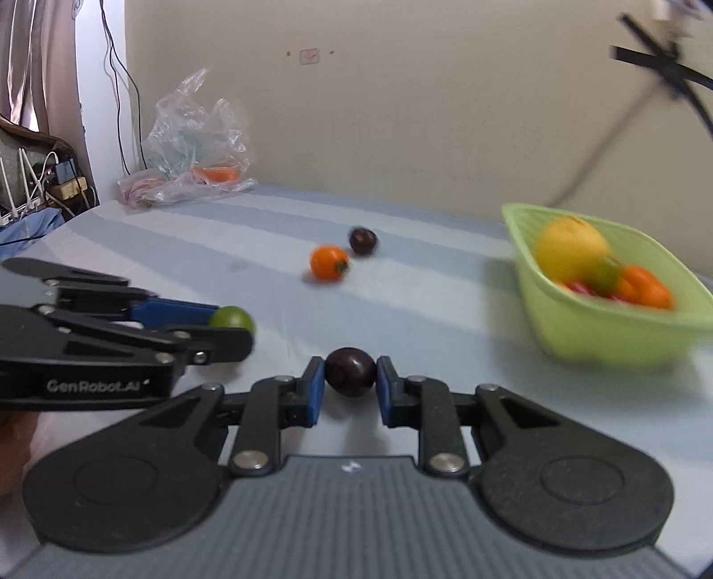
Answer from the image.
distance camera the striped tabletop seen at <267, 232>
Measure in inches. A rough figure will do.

Its depth is about 14 inches.

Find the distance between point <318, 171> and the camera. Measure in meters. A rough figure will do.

Depth: 0.49 meters.

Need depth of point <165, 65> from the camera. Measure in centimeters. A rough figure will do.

The depth is 51 centimeters.

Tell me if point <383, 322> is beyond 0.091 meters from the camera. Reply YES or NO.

YES

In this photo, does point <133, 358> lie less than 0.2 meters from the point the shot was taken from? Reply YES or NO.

YES

